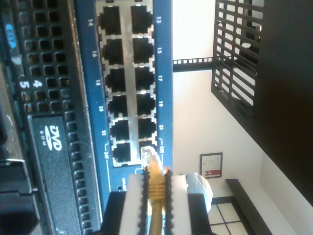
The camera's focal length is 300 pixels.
Operator: From the camera's viewpoint, is the spot at (237, 191) closer in than the DVD-ROM drive at (52, 147)? Answer in JSON.
Robot: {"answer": false}
Operator: What's the camera's distance to the blue switch at (163, 73) (inches)? Answer in JSON.
Robot: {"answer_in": 6.0}
Operator: How much distance separates the camera from the spot at (286, 157) (inches)? Answer in JSON.
Robot: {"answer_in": 13.5}
Operator: Could you estimate how far the spot at (267, 171) is from the camera (inches)? Answer in JSON.
Robot: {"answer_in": 147.9}
Operator: Work out how far the spot at (232, 70) is from the camera's viewpoint. I need it in inches. Answer in JSON.
Robot: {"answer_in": 19.3}
Operator: Compute the depth of the spot at (279, 166) in camera coordinates. I need it in inches. Answer in JSON.
Robot: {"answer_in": 14.1}
Operator: How far does the spot at (205, 41) lie from the point of view of this shot (inches)? Answer in JSON.
Robot: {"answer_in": 106.6}
Operator: How long would a straight line from the blue switch at (163, 73) to the DVD-ROM drive at (52, 147) be (inches)? Answer in JSON.
Robot: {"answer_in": 2.6}
